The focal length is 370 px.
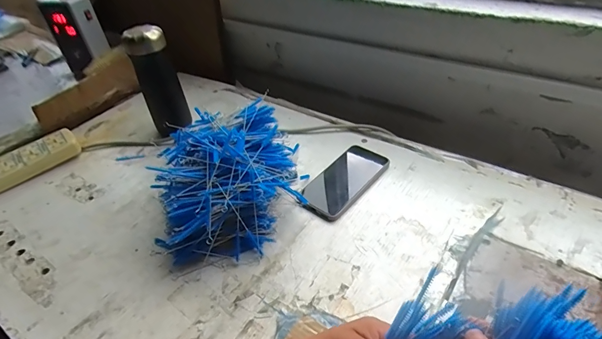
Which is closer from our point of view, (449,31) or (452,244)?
(452,244)

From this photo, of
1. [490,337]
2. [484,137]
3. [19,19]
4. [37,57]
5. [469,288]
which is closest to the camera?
[490,337]

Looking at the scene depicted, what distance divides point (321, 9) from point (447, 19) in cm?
26.1

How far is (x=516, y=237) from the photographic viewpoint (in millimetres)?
508

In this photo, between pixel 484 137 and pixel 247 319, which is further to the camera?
pixel 484 137

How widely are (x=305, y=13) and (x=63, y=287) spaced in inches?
26.49

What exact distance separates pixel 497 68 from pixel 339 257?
0.422m

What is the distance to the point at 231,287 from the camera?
48.5 cm

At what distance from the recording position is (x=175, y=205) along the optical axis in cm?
49.5

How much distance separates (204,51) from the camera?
1.191 meters

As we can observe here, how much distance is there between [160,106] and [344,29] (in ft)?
1.327

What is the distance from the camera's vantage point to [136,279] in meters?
0.509

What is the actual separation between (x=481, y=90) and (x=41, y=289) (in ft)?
2.490

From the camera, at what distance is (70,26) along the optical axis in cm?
90.7

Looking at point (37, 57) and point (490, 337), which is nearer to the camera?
point (490, 337)

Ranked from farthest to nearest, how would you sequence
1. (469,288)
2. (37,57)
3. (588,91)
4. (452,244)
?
(37,57), (588,91), (452,244), (469,288)

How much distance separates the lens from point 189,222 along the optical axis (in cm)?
48.8

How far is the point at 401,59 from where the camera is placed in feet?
2.382

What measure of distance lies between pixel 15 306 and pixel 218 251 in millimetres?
271

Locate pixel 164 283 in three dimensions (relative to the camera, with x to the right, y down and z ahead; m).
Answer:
(-0.183, 0.152, 0.500)

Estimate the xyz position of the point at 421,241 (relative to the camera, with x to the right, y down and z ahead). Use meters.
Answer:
(0.168, 0.100, 0.520)

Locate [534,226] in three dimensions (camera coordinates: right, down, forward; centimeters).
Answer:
(32.6, 8.0, 52.0)

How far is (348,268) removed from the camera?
0.494 metres
